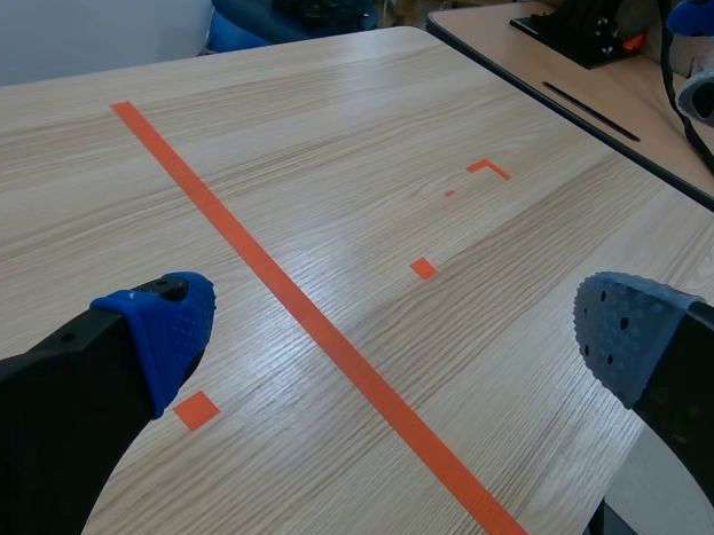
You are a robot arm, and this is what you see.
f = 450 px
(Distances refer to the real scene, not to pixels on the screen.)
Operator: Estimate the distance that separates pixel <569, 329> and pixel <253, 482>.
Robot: About 11.1 inches
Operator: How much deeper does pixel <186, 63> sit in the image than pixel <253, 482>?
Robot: About 10.7 inches
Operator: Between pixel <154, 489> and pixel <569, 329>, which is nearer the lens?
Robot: Pixel <154, 489>
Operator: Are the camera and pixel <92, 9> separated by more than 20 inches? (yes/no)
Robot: Yes
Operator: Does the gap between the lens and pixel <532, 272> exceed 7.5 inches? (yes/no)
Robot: Yes
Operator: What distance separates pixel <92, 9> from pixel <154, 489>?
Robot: About 55.5 inches
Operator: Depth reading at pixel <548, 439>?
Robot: About 12.3 inches
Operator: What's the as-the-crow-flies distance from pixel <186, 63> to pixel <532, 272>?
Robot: About 17.7 inches
